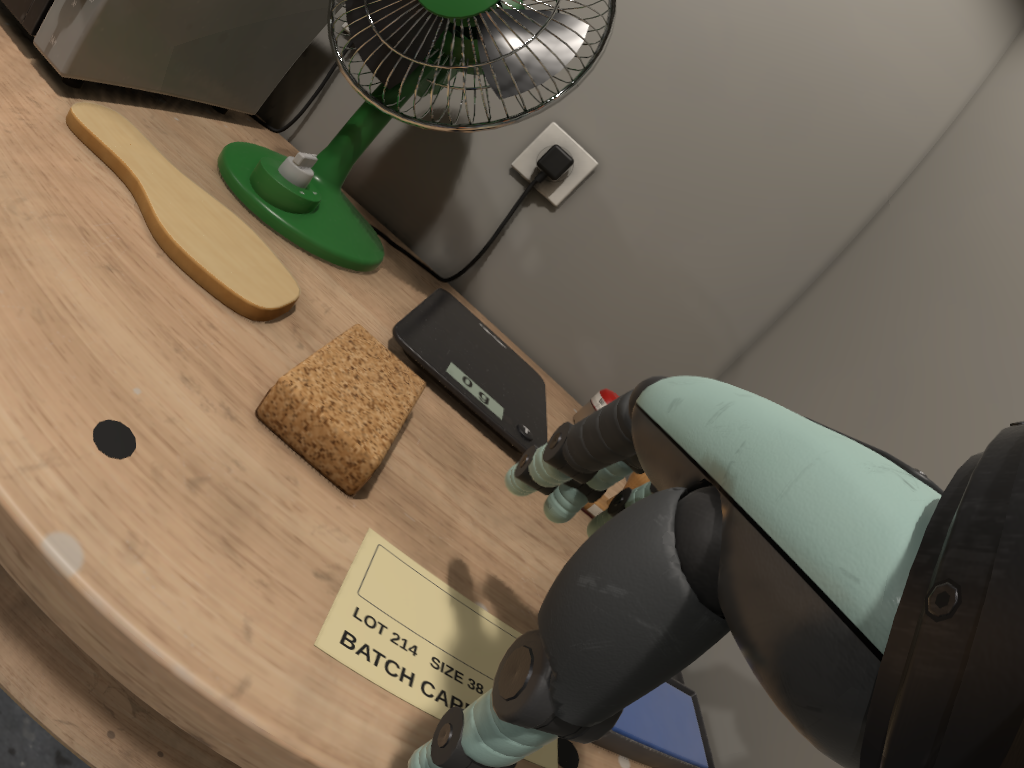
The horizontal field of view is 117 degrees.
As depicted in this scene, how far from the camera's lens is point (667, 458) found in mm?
92

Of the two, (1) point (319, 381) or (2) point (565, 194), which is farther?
(2) point (565, 194)

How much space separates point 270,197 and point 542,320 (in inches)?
16.50

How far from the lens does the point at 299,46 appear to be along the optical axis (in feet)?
1.568

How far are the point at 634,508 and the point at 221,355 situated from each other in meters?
0.229

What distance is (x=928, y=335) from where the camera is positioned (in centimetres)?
39.5

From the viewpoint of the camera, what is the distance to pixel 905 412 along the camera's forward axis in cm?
37.1

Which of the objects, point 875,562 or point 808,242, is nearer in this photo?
point 875,562

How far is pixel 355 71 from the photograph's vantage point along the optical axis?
0.586m

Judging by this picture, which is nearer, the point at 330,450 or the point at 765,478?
the point at 765,478

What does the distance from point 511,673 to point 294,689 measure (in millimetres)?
96

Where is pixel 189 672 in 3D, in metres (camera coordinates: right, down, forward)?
(-0.098, 0.087, 0.112)

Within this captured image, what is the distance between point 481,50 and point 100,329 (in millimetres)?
359

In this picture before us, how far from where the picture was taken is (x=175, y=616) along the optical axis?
0.398 ft

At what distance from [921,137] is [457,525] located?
35.35 inches

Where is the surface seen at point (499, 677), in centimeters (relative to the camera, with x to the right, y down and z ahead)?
(-0.3, 6.2, 9.3)

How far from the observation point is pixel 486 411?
1.294 ft

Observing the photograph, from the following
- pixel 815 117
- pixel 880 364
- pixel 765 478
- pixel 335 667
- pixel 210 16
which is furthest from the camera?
pixel 815 117

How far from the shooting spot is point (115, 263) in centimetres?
20.1

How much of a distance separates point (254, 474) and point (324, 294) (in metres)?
0.211

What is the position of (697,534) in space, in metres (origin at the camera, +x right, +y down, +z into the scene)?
(0.028, 0.023, 0.070)

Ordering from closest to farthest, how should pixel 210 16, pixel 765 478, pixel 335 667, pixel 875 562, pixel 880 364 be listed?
pixel 875 562 → pixel 765 478 → pixel 335 667 → pixel 210 16 → pixel 880 364

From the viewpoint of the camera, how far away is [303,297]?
0.341 m
